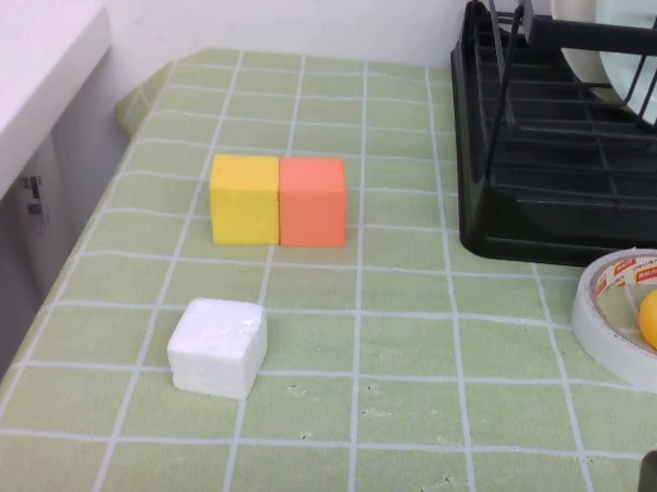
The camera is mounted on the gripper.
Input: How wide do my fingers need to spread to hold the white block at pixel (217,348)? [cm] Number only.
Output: 4.2
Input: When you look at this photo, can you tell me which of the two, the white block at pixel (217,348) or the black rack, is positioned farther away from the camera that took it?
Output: black rack
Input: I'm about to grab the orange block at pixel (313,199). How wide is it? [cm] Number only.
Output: 3.5
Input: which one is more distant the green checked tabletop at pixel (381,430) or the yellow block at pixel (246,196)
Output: yellow block
